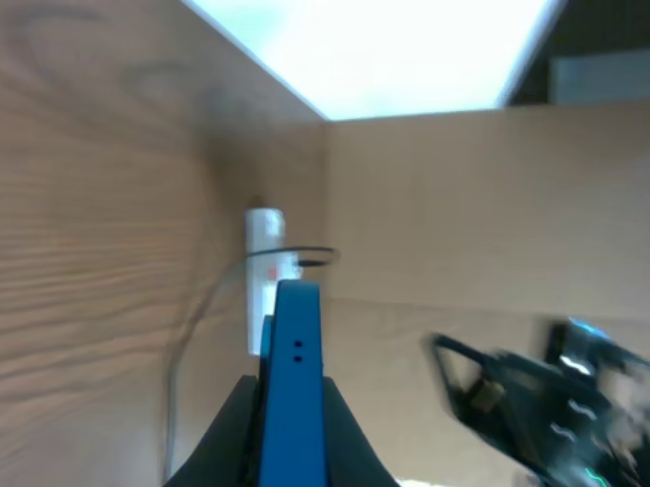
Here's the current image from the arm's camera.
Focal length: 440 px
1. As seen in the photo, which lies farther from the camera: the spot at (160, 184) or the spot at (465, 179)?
spot at (465, 179)
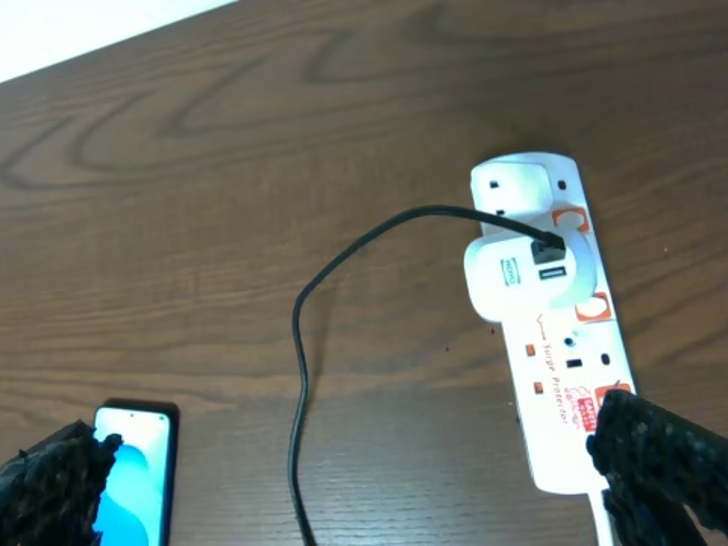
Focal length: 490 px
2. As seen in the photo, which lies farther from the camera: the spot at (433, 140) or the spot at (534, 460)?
spot at (433, 140)
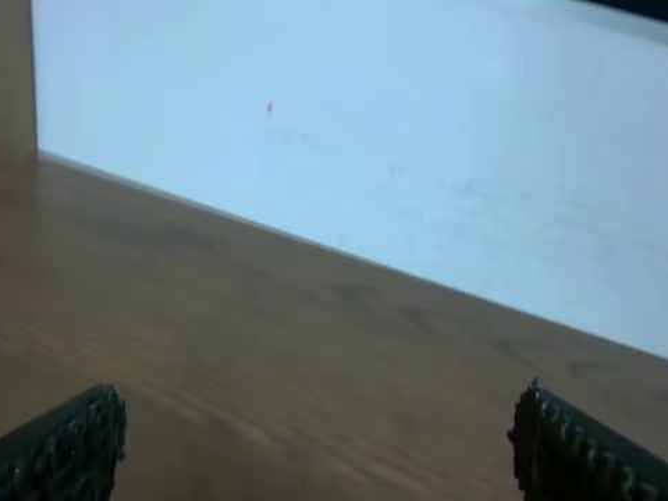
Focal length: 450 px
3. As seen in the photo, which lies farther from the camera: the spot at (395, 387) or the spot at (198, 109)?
spot at (198, 109)
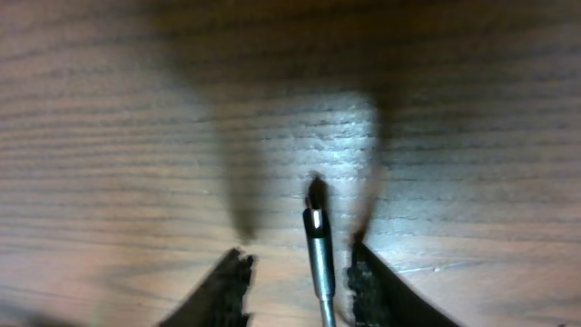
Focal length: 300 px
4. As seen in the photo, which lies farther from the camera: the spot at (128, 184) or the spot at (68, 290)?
spot at (68, 290)
